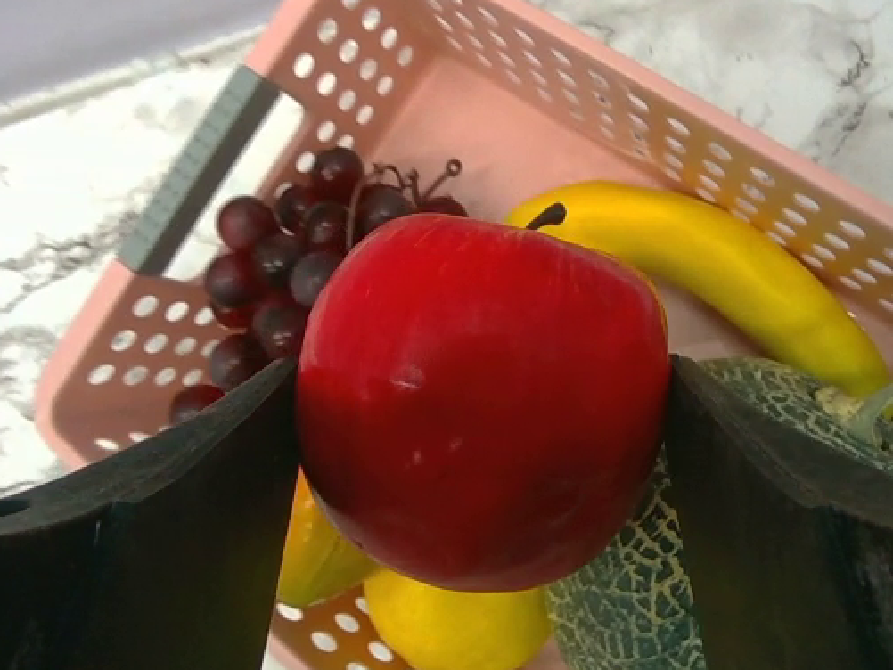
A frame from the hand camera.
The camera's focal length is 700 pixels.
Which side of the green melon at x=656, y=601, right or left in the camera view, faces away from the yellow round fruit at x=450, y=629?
Right

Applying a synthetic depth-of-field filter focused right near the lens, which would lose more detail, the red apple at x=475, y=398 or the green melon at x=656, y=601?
The green melon

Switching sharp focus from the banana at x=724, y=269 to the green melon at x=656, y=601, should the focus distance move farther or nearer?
Nearer

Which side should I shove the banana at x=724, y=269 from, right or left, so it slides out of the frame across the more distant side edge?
Right

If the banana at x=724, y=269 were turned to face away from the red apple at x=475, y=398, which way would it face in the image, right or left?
Right

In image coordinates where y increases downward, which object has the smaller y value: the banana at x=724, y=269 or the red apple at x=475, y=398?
The banana

